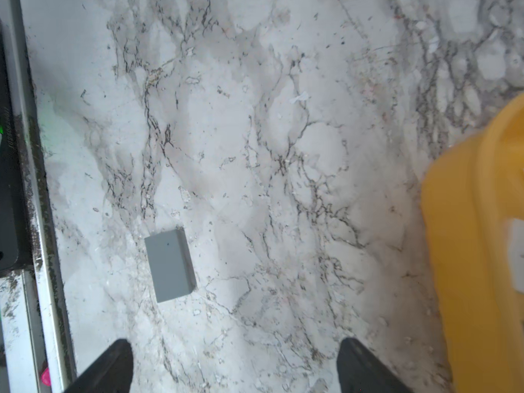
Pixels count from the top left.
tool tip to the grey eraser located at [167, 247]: 0.102 m
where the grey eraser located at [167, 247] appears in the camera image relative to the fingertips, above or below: above
